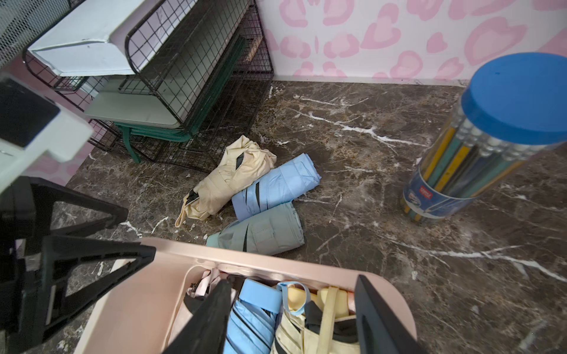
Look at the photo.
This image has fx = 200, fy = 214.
How far apart are the spot at pixel x=50, y=292 and the spot at pixel x=156, y=304 in real space, point to point? Answer: approximately 6.7 in
Work out which of the spot at pixel x=50, y=292 and the spot at pixel x=123, y=299 is closer to the camera. Answer: the spot at pixel x=50, y=292
Camera-to-spot at pixel x=412, y=270 range? Answer: approximately 10.8 in
Depth-wise, the spot at pixel x=317, y=131 or the spot at pixel x=156, y=304: which comes first? Answer: the spot at pixel x=156, y=304
How far from the camera would you say the spot at pixel x=192, y=72 is? Answer: approximately 12.4 in
